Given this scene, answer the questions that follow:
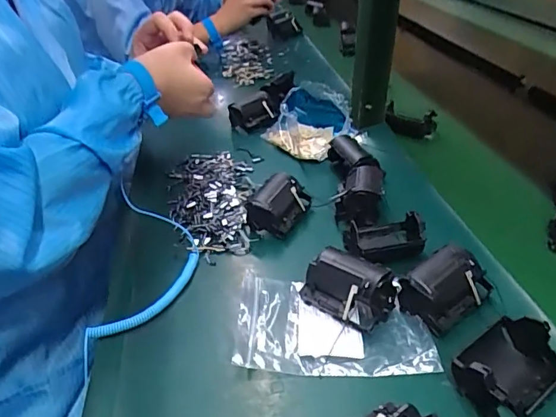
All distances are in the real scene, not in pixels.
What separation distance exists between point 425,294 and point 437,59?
1.258 meters

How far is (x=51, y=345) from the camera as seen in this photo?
484 millimetres

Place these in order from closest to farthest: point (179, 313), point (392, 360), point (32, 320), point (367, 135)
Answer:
point (392, 360) < point (179, 313) < point (32, 320) < point (367, 135)

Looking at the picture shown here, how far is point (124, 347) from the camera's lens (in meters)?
0.375

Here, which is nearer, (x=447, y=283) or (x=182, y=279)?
(x=447, y=283)

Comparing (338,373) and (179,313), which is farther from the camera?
(179,313)

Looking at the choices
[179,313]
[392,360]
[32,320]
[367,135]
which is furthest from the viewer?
[367,135]

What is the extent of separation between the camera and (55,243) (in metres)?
0.374

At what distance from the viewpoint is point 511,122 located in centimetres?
138.0

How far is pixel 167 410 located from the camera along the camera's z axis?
33.0cm

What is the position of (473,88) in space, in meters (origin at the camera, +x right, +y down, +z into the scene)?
(0.598, -0.369, 1.434)

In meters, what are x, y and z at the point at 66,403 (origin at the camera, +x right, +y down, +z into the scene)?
(-0.220, 0.202, 0.485)

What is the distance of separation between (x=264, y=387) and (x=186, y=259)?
166 millimetres

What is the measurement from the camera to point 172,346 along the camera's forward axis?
14.81 inches

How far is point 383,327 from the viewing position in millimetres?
383

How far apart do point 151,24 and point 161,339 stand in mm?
406

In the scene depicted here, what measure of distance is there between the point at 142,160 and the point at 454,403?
1.611ft

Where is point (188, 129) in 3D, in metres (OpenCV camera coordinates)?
(-0.139, -0.121, 0.721)

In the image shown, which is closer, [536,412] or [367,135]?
[536,412]

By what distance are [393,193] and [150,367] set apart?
13.24 inches

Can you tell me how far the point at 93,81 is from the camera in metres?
0.413

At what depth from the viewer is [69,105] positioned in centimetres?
42.6

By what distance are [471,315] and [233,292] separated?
0.661 ft
